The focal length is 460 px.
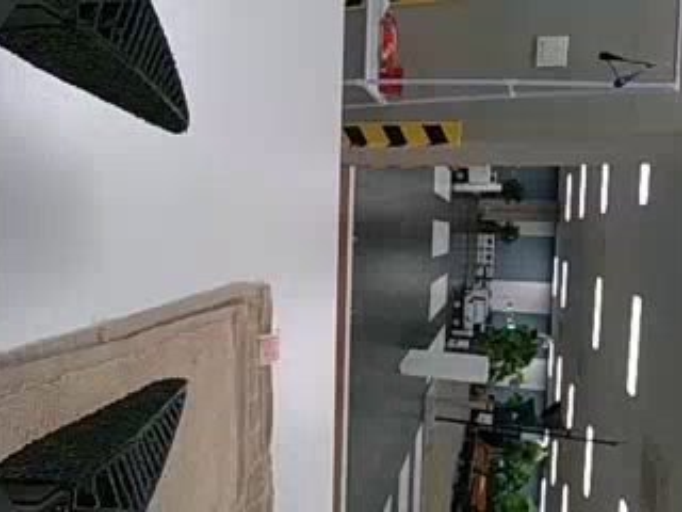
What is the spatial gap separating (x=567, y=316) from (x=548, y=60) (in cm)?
859.2

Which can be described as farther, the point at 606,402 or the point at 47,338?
the point at 606,402

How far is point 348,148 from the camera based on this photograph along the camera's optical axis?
223.6 cm

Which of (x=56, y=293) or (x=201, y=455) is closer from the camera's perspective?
(x=56, y=293)

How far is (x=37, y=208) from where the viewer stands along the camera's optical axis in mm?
219

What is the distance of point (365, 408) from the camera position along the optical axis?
3726 millimetres

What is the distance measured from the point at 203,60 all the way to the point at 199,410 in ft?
0.79

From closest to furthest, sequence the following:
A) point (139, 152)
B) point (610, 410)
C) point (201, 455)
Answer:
1. point (139, 152)
2. point (201, 455)
3. point (610, 410)

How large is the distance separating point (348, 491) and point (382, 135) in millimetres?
2639

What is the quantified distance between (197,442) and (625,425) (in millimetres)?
7019

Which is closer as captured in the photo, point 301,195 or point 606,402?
point 301,195

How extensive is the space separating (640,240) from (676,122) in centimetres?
468.0

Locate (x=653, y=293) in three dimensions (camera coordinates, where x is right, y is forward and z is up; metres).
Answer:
(3.609, 5.044, -0.431)

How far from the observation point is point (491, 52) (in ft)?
6.32

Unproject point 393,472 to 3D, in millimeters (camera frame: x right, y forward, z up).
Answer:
(550, 4758, -2248)

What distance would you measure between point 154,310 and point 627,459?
7.08 m

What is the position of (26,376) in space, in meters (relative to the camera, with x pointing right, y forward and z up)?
(-0.139, 0.215, -0.054)

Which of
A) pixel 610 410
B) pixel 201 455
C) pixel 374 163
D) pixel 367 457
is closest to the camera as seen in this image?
pixel 201 455

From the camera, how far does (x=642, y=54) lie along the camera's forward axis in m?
1.72

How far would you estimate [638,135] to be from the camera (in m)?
1.77

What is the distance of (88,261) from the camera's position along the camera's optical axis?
0.25 m

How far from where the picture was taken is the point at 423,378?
6239mm

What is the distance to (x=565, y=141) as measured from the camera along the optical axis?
6.269ft
